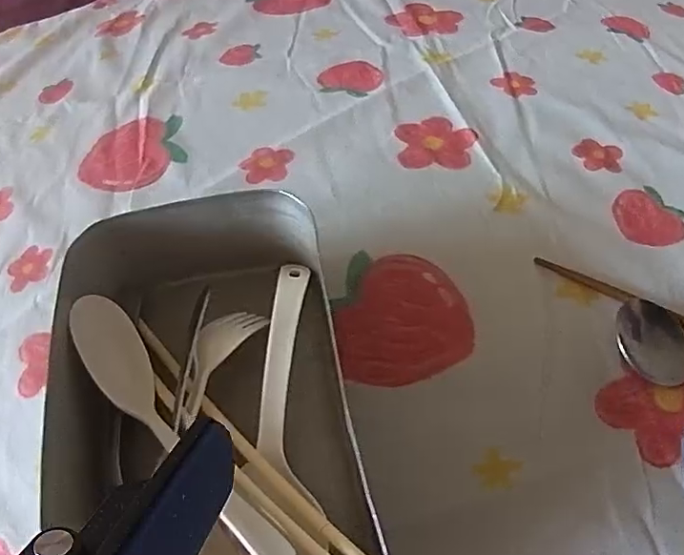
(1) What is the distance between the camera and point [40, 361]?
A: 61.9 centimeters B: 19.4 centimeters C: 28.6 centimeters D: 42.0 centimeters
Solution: C
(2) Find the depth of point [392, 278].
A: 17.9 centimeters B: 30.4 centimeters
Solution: B
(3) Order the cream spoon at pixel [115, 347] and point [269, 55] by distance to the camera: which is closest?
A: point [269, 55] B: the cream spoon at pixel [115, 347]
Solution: B
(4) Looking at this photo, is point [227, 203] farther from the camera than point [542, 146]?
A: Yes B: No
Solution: B
